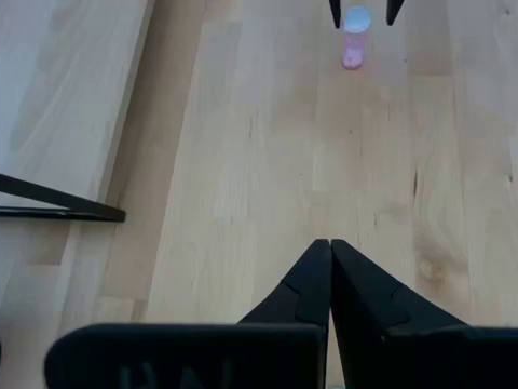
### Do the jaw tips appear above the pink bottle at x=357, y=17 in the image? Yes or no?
no

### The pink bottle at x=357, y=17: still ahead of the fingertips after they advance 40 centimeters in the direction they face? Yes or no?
no

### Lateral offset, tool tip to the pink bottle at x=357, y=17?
right: 0.044 meters

